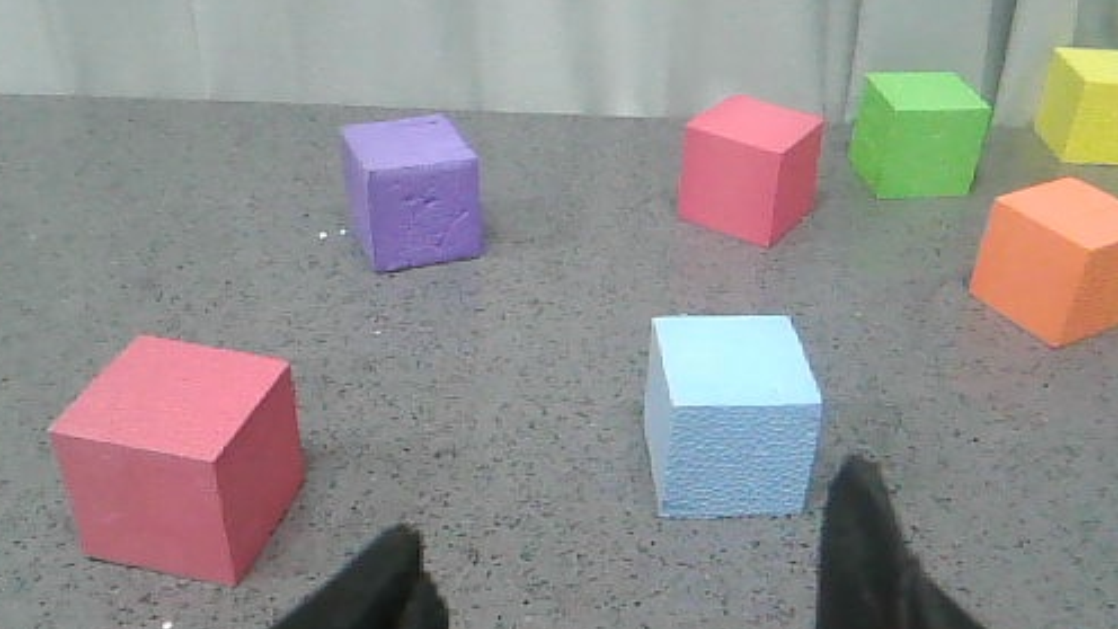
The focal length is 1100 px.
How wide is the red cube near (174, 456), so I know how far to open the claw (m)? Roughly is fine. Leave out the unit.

0.09

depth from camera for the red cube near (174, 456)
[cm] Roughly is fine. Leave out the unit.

37

